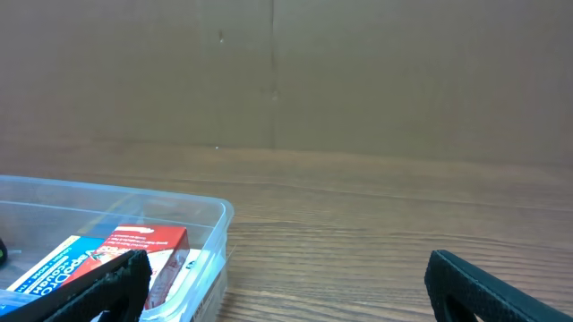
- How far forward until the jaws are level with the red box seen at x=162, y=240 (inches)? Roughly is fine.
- about 6 inches
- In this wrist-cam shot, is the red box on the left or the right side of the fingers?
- left
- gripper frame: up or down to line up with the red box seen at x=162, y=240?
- down
